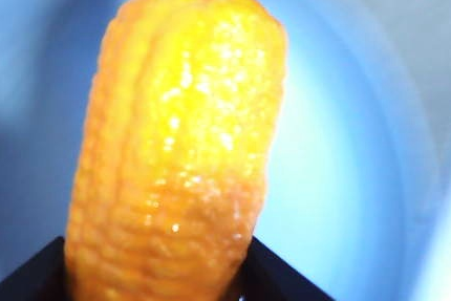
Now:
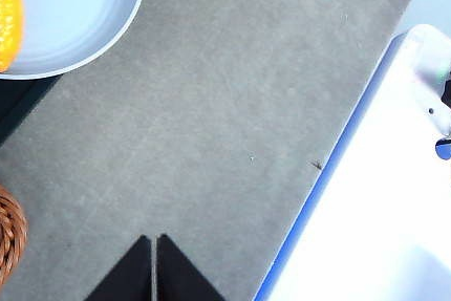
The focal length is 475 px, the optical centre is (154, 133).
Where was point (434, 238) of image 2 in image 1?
out of view
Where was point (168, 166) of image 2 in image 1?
hidden
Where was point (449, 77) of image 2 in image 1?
out of view
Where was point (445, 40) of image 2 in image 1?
out of view
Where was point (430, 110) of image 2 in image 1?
out of view
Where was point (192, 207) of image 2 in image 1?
hidden
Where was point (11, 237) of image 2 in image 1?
out of view
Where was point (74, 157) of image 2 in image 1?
hidden
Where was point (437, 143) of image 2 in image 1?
out of view
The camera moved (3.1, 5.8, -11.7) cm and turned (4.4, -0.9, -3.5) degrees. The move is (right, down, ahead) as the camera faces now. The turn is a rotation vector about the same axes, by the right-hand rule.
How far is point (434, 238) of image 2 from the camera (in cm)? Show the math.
Same point in image 1: out of view, so can't triangulate
Estimated depth ~ 43.0 cm
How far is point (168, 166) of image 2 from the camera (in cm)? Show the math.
Same point in image 1: hidden, so can't triangulate
Estimated depth ~ 38.4 cm
